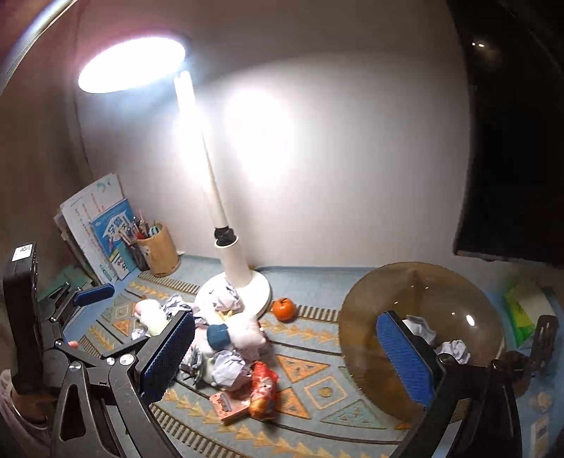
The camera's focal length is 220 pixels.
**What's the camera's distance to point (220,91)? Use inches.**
Judging by eye, point (220,91) is 11.4 inches from the camera.

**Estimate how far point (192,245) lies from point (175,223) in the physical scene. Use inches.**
Between point (175,223) and point (192,245), the distance is 2.9 inches.

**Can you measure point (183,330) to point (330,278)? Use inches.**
From point (183,330) to point (330,278) it is 14.6 inches.

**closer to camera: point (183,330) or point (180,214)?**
Weighing point (183,330) against point (180,214) for camera distance, the nearer is point (183,330).

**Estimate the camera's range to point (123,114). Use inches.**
In camera coordinates, point (123,114) has a depth of 14.5 inches.

